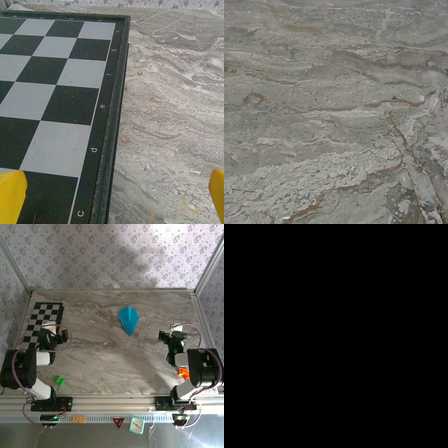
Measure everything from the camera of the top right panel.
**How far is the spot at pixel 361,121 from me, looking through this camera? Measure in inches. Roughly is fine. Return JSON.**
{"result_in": 7}

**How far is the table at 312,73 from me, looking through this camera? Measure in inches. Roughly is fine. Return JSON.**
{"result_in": 8}

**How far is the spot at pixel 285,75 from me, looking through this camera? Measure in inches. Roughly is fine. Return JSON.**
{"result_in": 8}

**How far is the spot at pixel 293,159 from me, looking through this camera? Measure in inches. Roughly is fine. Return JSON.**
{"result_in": 7}

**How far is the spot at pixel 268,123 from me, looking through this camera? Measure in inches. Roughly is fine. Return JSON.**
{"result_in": 7}

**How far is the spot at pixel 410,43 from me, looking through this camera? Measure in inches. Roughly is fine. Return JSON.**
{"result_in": 10}

